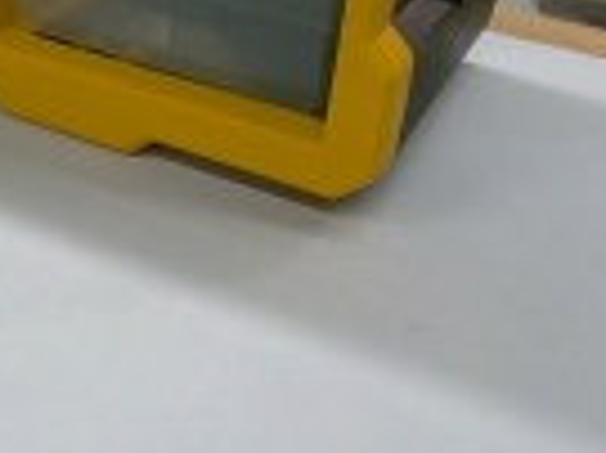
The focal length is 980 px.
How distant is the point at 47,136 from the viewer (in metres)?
0.304

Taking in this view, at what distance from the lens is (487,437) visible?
0.223 m

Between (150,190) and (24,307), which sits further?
(150,190)

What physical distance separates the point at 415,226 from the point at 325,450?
0.096 meters

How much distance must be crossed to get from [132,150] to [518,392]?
13.3 cm

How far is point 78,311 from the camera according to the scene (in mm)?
235

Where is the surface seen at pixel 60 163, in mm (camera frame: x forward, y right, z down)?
(293, -75, -19)

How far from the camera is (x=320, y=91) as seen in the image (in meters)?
0.282

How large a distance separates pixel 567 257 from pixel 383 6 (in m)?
0.089

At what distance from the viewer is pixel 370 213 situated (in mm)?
293

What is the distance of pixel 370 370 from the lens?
0.773ft

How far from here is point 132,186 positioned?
28.7 centimetres

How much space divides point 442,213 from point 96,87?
110mm

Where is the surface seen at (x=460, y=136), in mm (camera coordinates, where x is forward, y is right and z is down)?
(343, 51, -31)

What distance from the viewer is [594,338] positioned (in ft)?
0.850

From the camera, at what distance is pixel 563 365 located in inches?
9.77

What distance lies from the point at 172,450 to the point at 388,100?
4.41 inches

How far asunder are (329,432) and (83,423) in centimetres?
5.3

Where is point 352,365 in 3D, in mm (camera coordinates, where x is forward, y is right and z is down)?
(235, 10, 32)
